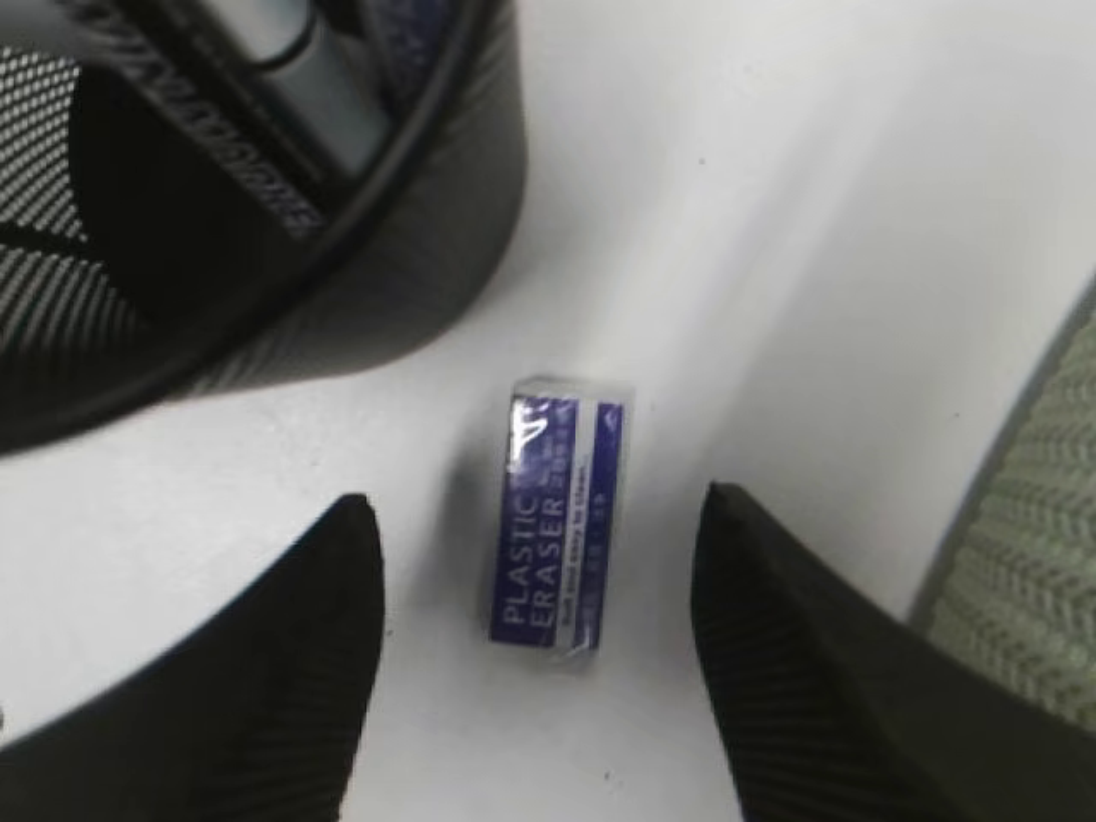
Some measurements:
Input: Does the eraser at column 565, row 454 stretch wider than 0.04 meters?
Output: No.
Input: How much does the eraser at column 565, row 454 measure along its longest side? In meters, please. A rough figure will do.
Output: 0.04
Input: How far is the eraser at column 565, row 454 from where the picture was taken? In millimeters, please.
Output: 131
